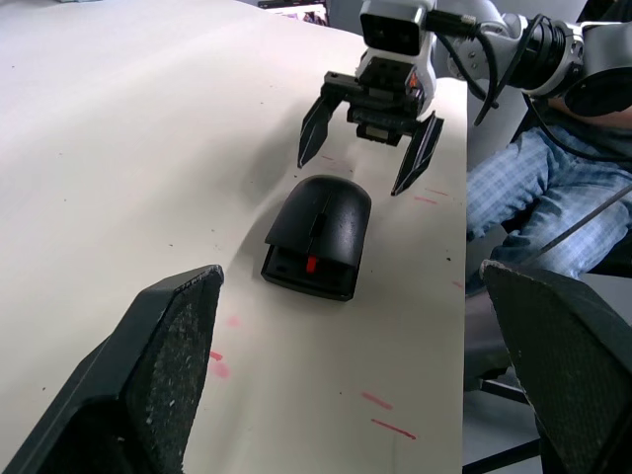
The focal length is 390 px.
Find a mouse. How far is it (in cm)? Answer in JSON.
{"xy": [314, 239], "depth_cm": 22.9}
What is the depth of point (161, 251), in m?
0.244
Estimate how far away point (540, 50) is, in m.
0.324
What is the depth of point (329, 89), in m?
0.326
